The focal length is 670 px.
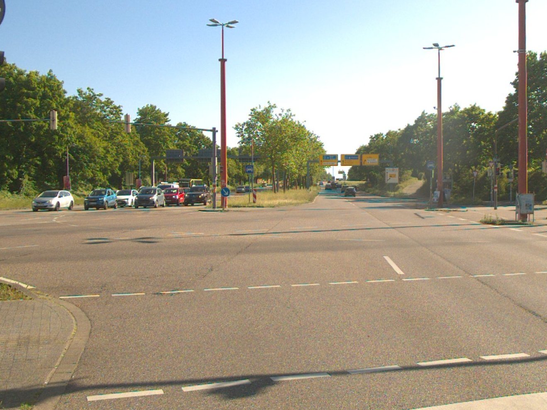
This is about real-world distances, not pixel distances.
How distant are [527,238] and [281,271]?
1068 cm

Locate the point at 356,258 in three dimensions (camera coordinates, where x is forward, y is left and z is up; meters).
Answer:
(14.73, -1.84, -1.13)

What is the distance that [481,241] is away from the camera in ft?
63.0

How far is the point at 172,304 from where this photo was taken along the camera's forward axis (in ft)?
30.3

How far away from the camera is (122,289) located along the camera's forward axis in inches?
423

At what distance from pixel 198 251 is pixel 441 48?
1708 inches

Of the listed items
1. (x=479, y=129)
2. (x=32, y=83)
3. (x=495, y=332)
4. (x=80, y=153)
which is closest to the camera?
(x=495, y=332)

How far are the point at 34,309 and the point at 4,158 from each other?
5840 cm

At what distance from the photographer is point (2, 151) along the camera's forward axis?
62.9 metres

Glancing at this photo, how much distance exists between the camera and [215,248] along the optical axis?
56.6ft

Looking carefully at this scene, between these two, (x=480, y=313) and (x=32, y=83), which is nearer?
(x=480, y=313)

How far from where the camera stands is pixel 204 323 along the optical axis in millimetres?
8003

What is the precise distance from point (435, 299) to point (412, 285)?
4.33ft

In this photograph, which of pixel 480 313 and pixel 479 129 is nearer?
pixel 480 313

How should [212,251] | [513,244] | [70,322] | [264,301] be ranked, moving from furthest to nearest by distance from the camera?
[513,244] → [212,251] → [264,301] → [70,322]

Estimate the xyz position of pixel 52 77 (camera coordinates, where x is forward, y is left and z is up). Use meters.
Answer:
(66.86, 21.45, 11.84)

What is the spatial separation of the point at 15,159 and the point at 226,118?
102ft

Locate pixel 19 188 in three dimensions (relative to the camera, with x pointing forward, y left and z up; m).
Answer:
(69.08, 25.22, 1.63)

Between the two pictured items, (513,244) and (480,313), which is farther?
(513,244)

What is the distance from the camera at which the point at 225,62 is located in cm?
4826

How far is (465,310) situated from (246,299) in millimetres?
3048

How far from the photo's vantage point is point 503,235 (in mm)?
21208

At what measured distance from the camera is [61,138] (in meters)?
68.8
